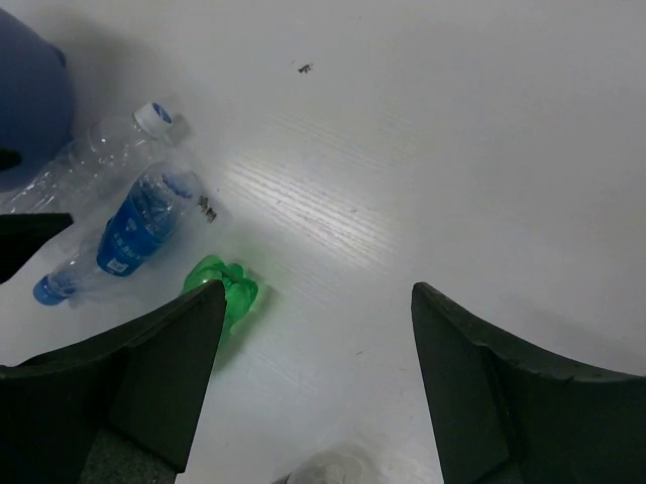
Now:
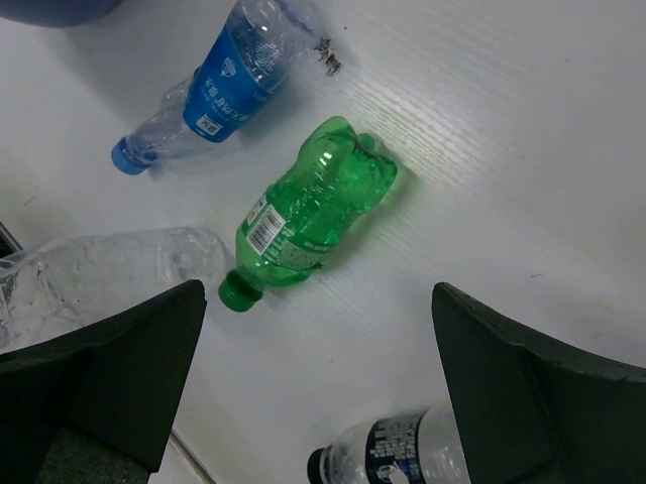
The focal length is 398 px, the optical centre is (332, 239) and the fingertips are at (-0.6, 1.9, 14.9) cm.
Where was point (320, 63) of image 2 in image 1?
[202, 213]
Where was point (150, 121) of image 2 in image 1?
[69, 264]
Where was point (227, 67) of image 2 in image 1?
[130, 224]
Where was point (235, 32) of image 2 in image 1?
[136, 201]
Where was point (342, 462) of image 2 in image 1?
out of view
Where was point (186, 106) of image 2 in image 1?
[98, 253]
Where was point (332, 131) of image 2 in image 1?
[208, 266]
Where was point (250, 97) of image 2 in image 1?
[149, 244]
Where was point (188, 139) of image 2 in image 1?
[100, 276]
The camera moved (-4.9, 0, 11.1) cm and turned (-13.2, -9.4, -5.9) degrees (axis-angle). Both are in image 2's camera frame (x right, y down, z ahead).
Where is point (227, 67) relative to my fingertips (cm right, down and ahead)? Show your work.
Match in image 1: (130, 224)
Lens distortion: small
Without the rotation = (130, 224) rotated by (13.2, 9.4, 5.9) degrees = (207, 117)
Disparity in y = 117 - 67 = 50 px
Pixels from centre = 117 - 239 = -122 px
Depth = (focal length * move down - pixels from centre * move ahead) / disparity = (398 * 0 - (-122) * 11.1) / 50 = (0 - (-1354.2)) / 50 = 1354.2 / 50 = 27.1 cm
Right of the camera ≈ -7.2 cm
Down from the camera ≈ -11.8 cm
Offset = (right, down, depth) - fingertips = (-7.2, -11.8, 27.1) - (-0.6, 1.9, 14.9) = (-6.6, -13.7, 12.2) cm
Is that point where the fingertips would close? no
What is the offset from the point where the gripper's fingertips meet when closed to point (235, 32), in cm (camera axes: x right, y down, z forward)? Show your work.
Match in image 1: (136, 201)
Lens distortion: small
Without the rotation = (136, 201) rotated by (13.2, 9.4, 5.9) degrees = (213, 93)
Disparity in y = 93 - 32 = 61 px
Pixels from centre = 93 - 239 = -146 px
Depth = (focal length * move down - pixels from centre * move ahead) / disparity = (398 * 0 - (-146) * 11.1) / 61 = (0 - (-1620.6)) / 61 = 1620.6 / 61 = 26.6 cm
Right of the camera ≈ -6.5 cm
Down from the camera ≈ -14.0 cm
Offset = (right, down, depth) - fingertips = (-6.5, -14.0, 26.6) - (-0.6, 1.9, 14.9) = (-5.9, -15.9, 11.7) cm
Is that point where the fingertips would close? no
